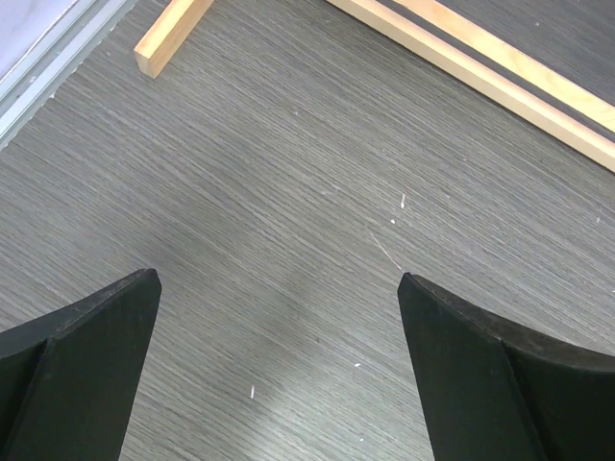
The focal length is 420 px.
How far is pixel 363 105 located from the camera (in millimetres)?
317

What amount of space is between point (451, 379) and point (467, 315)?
0.057 ft

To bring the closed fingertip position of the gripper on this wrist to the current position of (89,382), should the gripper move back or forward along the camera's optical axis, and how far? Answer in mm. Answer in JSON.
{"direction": "back", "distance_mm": 54}

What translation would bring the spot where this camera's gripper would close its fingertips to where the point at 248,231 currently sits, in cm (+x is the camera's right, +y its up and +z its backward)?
(-2.9, 1.8, -12.8)

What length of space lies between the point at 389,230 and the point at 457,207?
5.7cm

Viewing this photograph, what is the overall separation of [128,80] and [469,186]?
0.260 metres

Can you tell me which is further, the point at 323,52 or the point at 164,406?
the point at 323,52

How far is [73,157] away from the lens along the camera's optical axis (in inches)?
10.42

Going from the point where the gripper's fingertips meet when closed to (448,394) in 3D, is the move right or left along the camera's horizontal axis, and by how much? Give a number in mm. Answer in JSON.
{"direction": "right", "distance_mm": 47}

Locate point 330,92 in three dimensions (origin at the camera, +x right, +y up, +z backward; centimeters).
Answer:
(1.6, 10.4, -31.4)

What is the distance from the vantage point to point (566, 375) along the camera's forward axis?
0.063m

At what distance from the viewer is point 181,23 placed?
0.285m

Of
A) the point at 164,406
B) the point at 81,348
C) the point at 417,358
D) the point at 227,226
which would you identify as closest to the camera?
the point at 81,348

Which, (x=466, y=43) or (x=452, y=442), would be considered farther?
(x=466, y=43)

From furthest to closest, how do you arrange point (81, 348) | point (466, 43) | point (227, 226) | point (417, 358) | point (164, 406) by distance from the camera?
point (466, 43), point (227, 226), point (164, 406), point (417, 358), point (81, 348)

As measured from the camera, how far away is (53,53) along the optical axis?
0.298 metres

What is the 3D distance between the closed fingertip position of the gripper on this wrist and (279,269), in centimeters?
12.7

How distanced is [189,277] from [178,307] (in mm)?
21

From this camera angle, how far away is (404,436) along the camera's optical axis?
268 millimetres

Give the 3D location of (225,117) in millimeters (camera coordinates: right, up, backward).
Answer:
(-59, 80, -292)

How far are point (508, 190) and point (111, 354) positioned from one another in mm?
307

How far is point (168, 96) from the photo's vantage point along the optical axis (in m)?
0.287

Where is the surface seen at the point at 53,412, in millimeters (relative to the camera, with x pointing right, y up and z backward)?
(-51, -37, -80)

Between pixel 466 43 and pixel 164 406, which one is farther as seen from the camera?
pixel 466 43

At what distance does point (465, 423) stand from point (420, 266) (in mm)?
205

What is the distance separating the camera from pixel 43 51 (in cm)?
30.3

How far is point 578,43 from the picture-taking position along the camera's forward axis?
1.229 ft
